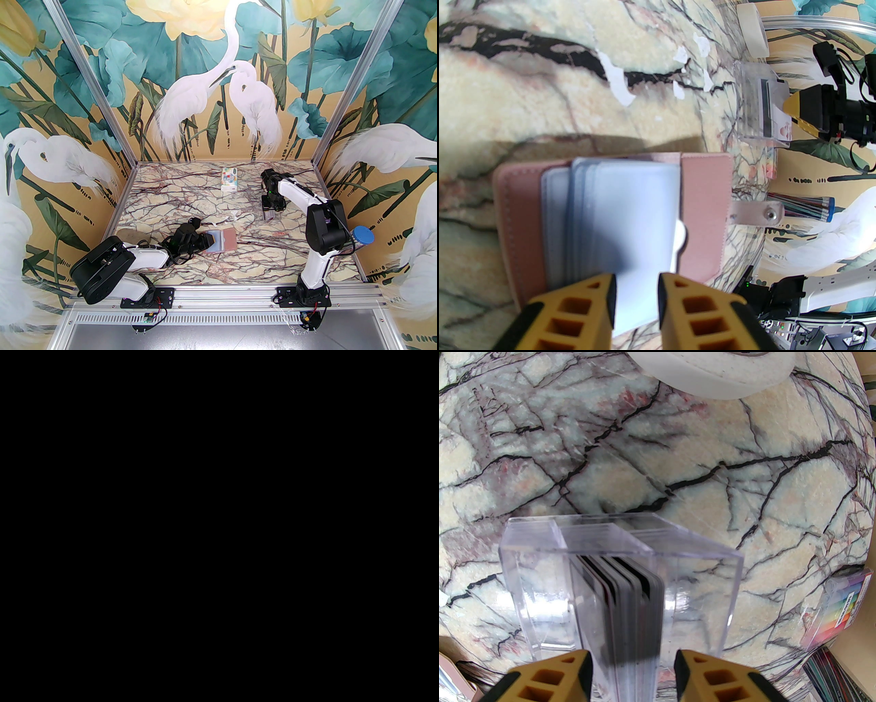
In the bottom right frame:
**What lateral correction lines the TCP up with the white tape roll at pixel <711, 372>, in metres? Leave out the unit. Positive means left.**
-0.034

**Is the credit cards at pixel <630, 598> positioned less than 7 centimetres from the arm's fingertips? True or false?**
true

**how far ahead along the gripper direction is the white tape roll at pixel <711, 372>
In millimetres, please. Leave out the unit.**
51

